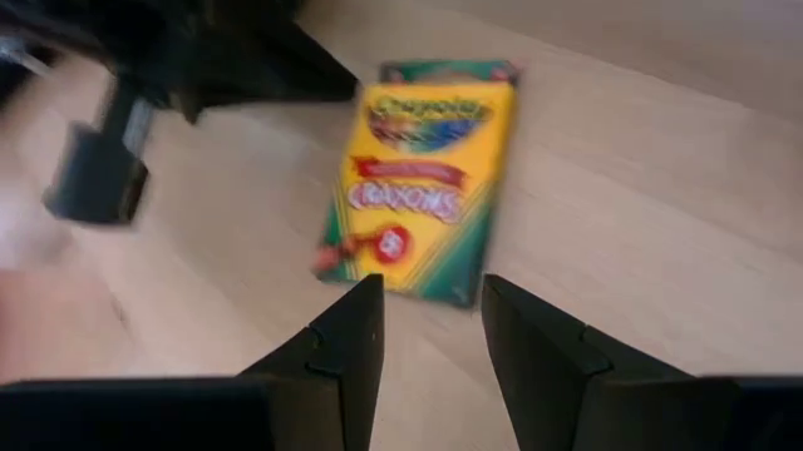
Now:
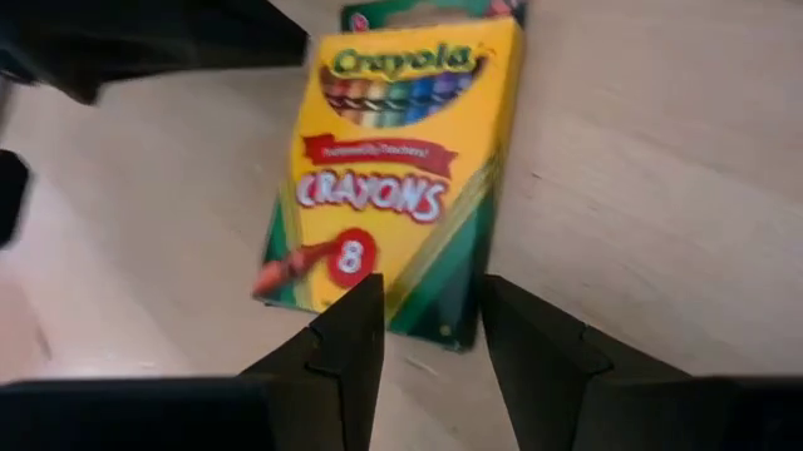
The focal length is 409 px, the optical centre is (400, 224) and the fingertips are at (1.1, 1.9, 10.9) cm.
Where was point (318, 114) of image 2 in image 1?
[364, 141]
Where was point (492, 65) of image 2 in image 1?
[493, 115]
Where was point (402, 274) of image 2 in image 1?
[427, 255]
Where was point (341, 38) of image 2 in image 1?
[382, 86]
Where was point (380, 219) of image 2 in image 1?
[411, 217]
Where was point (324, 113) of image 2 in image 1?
[369, 140]
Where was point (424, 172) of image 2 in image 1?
[444, 185]
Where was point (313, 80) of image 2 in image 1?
[360, 116]
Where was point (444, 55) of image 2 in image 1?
[459, 105]
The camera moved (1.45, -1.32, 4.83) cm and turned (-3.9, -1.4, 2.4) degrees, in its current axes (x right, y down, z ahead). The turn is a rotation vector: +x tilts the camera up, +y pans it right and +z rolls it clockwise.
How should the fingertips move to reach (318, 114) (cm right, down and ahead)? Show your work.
In image 1: (364, 141)
Lens distortion: small
Without the rotation = (364, 141) rotated by (3.9, 1.4, -2.4) degrees = (369, 113)
Shift in x = 369 - 318 = 51 px
Pixels from centre = 369 - 400 = -31 px
Depth = (focal length · move right - pixels from centre · move ahead) / shift = (409 · 1.45 - (-31) · 4.83) / 51 = (593.05 - (-149.73)) / 51 = 742.78 / 51 = 14.6 cm
Right of the camera = (x - centre x) · depth / focal length = (318 - 400) · 14.6 / 409 = -2.9 cm
Down from the camera = (y - centre y) · depth / focal length = (114 - 224) · 14.6 / 409 = -3.9 cm
Offset = (right, down, depth) - fingertips = (-2.9, -3.9, 14.6) - (1.1, 1.9, 10.9) = (-4.0, -5.8, 3.7) cm
Between the fingers? no
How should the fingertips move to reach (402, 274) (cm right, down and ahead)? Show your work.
In image 1: (427, 255)
Lens distortion: small
Without the rotation = (427, 255) rotated by (3.9, 1.4, -2.4) degrees = (438, 226)
Shift in y = 226 - 274 = -48 px
Pixels from centre = 226 - 224 = 2 px
Depth = (focal length · move down - pixels from centre · move ahead) / shift = (409 · (-1.32) - 2 · 4.83) / (-48) = (-539.88 - 9.66) / (-48) = -549.54 / (-48) = 11.4 cm
Right of the camera = (x - centre x) · depth / focal length = (402 - 400) · 11.4 / 409 = 0.1 cm
Down from the camera = (y - centre y) · depth / focal length = (274 - 224) · 11.4 / 409 = 1.4 cm
Offset = (right, down, depth) - fingertips = (0.1, 1.4, 11.4) - (1.1, 1.9, 10.9) = (-1.0, -0.5, 0.5) cm
Between the fingers? maybe
